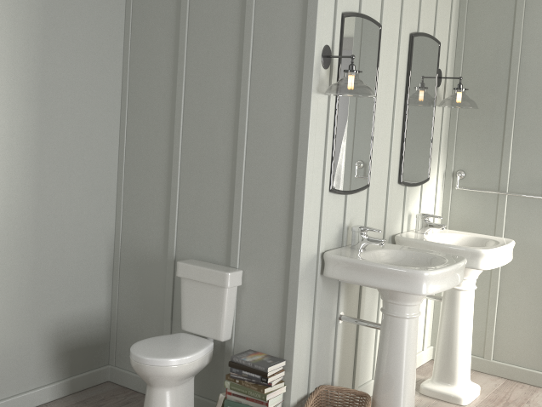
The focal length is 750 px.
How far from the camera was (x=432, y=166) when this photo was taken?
4680 millimetres

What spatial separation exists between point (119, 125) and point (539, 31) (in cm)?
253

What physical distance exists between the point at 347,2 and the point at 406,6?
0.65 meters

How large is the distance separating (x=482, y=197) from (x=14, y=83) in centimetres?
290

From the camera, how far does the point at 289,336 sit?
3.50m

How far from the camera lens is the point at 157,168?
12.8 ft

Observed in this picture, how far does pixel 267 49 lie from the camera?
3.47m

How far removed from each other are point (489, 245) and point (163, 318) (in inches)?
74.9

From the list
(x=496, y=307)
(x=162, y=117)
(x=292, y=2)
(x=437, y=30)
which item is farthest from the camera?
(x=496, y=307)

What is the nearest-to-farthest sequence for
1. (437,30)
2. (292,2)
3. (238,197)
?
(292,2) < (238,197) < (437,30)

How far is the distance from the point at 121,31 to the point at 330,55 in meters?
1.21

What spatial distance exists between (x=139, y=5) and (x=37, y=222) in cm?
125

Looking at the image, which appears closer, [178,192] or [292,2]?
[292,2]

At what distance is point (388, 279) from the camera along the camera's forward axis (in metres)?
3.40

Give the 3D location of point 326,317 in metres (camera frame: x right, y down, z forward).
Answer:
(0.27, 0.56, 3.74)

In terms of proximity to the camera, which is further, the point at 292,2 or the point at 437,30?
the point at 437,30

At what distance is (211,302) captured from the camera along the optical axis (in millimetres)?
3608

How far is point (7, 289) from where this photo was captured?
3.52 m

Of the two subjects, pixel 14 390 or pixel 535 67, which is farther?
pixel 535 67

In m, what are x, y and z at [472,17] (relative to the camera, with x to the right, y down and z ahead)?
(1.25, -1.16, 4.72)

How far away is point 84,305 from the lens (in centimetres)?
396

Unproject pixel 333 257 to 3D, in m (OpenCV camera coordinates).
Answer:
(0.29, 0.25, 3.53)

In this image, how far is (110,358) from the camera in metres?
4.16
